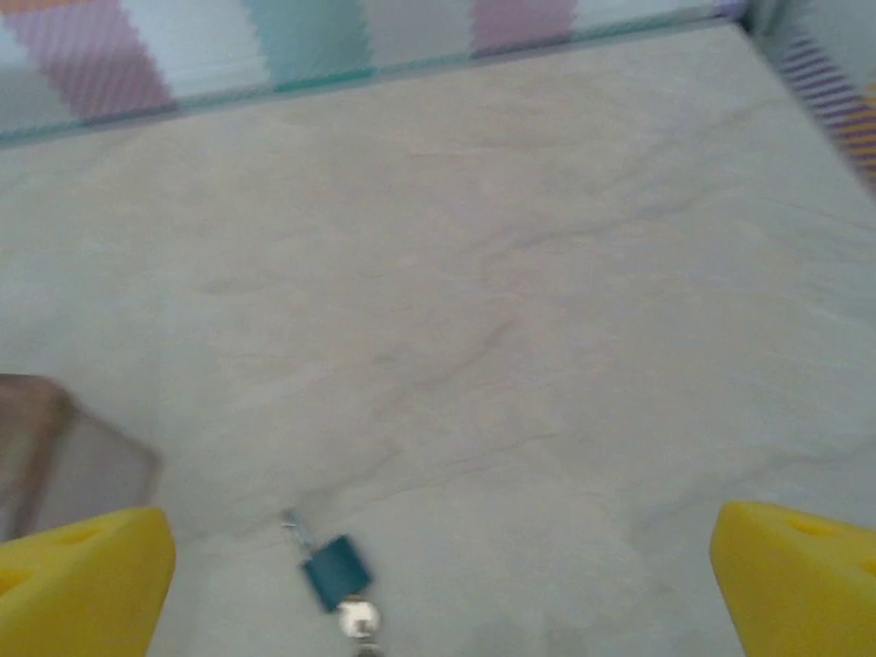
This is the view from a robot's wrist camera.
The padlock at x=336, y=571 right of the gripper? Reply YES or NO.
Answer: NO.
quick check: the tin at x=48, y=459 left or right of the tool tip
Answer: Hmm, left.
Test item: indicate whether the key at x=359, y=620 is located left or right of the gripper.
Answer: Left, judging by the image.
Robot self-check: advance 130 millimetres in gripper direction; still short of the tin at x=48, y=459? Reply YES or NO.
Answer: NO.
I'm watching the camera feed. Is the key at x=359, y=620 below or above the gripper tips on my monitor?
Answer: The key at x=359, y=620 appears below the gripper tips in the photo.
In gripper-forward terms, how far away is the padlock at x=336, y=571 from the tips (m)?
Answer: Roughly 0.10 metres.
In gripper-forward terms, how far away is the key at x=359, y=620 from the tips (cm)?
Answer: Approx. 9 centimetres.
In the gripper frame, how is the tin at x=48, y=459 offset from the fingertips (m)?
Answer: You'd move 0.15 metres left, 0.06 metres down and 0.09 metres forward.
